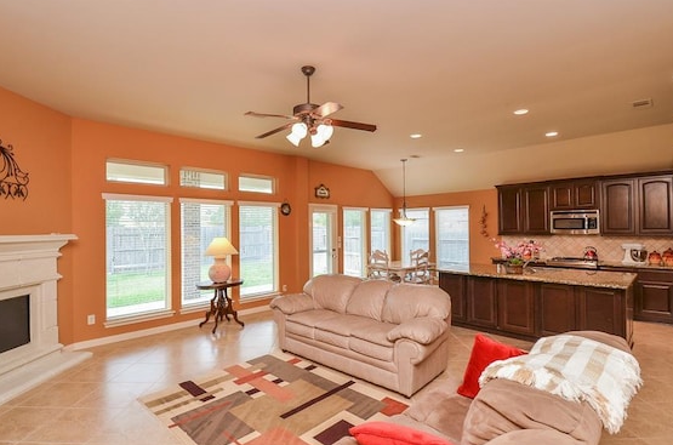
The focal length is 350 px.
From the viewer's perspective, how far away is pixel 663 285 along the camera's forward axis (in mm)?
5493

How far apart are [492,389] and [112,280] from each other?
16.6 ft

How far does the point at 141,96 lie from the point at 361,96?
2403 millimetres

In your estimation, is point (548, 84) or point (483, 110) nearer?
point (548, 84)

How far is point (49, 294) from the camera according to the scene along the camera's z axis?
399 cm

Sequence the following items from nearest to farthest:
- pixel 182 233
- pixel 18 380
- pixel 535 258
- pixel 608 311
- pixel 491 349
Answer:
1. pixel 491 349
2. pixel 18 380
3. pixel 608 311
4. pixel 182 233
5. pixel 535 258

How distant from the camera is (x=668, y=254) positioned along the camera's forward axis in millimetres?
5662

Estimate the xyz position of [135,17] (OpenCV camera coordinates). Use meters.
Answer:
(-1.38, -1.40, 2.40)

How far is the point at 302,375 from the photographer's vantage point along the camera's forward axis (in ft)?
11.9

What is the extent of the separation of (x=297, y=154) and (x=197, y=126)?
7.39 ft

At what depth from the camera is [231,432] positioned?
103 inches

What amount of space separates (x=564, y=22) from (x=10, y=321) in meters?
5.75

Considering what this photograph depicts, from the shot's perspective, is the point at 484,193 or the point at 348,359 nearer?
the point at 348,359

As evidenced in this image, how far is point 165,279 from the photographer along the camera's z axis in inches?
207

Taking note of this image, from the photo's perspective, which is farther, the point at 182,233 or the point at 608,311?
the point at 182,233

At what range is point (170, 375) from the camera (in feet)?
11.9

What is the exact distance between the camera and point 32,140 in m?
3.86

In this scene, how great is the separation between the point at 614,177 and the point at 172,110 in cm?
683

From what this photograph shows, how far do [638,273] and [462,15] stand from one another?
5.48m

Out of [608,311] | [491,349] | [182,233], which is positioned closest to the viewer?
[491,349]

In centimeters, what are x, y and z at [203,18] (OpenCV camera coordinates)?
(-92, -140, 243)

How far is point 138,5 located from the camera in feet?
7.47

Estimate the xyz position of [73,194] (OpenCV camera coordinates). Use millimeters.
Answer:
(-3382, -356, 4399)
